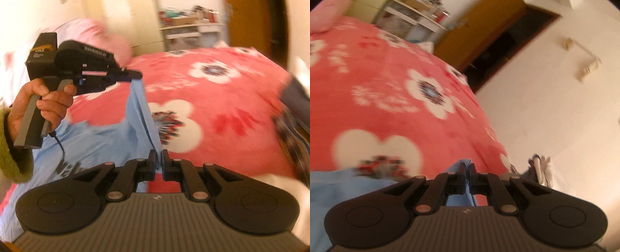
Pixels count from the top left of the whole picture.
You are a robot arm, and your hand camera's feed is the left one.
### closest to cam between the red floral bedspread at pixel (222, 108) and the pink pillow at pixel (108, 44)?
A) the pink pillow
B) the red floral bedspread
B

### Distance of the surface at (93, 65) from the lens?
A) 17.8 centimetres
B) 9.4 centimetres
A

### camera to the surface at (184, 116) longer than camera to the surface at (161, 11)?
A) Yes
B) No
B

